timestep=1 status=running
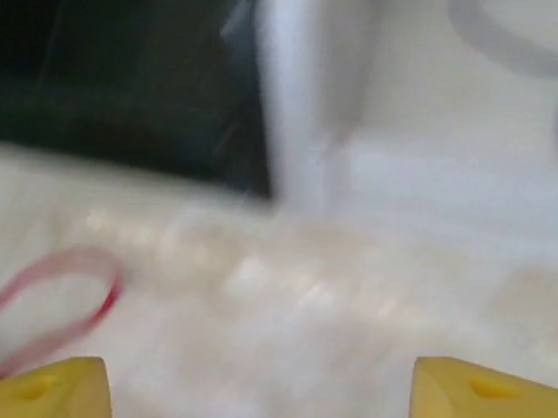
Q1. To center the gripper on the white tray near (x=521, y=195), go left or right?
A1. My answer: right.

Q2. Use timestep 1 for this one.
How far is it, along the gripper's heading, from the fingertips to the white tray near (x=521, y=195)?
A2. Estimated 6 cm.

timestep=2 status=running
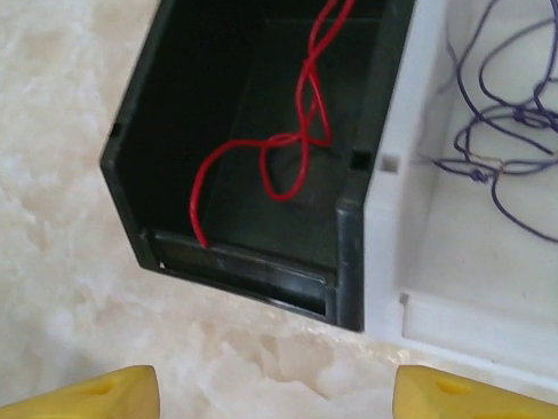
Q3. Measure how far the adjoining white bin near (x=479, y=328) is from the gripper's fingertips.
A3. 10 cm from the fingertips.

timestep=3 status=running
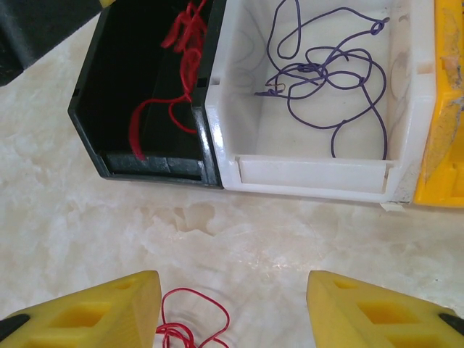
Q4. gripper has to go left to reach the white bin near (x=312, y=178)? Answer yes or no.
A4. No

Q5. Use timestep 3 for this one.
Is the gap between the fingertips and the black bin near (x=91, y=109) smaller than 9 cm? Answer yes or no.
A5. No

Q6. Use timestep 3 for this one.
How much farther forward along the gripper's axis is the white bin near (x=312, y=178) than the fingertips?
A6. 9 cm ahead.

